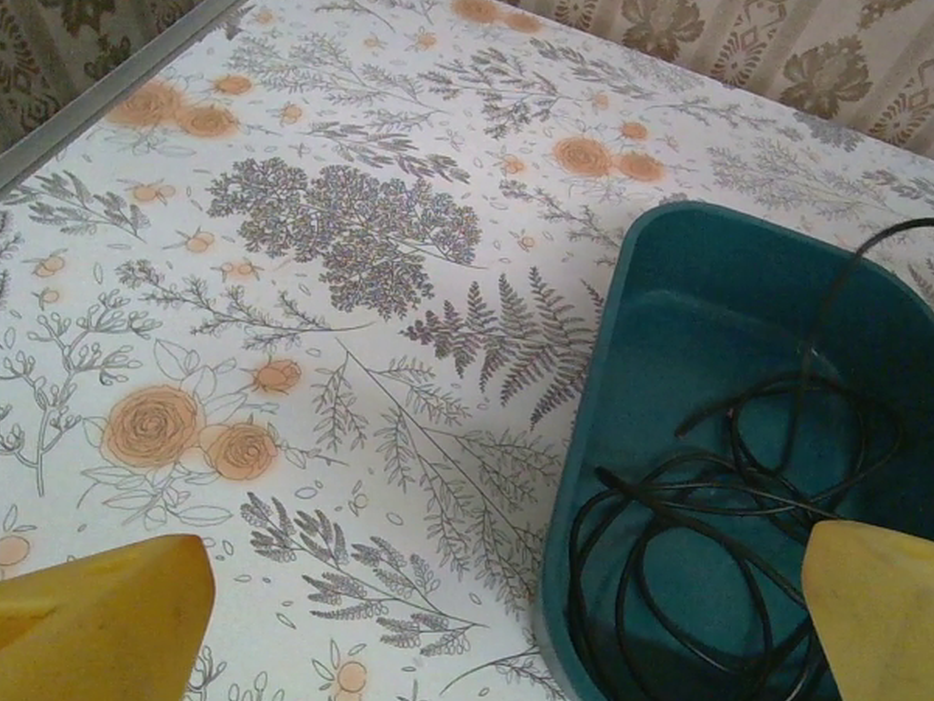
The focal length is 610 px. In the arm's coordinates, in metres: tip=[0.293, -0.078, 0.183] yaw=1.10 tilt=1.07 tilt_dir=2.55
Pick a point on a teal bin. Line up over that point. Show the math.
Teal bin: at (718, 289)
Going straight down, the gripper lands at: (411, 675)
Error right in the image ≈ 0.155 m
Error up in the image ≈ 0.189 m
Image right, in the arm's axes = (cos(yaw), sin(yaw)) = (cos(1.10), sin(1.10)) = (0.454, 0.891)
Image up, in the arm's axes = (-sin(yaw), cos(yaw)) = (-0.891, 0.454)
Move = error right · image right + error up · image up = 0.155 · (0.454, 0.891) + 0.189 · (-0.891, 0.454) = (-0.098, 0.224) m
Target = tip + move = (0.293, -0.078) + (-0.098, 0.224) = (0.195, 0.146) m
Distance to move = √((-0.098)² + 0.224²) = 0.244 m
Already lined up (within 0.02 m)? 0.244 ≥ 0.02, so no
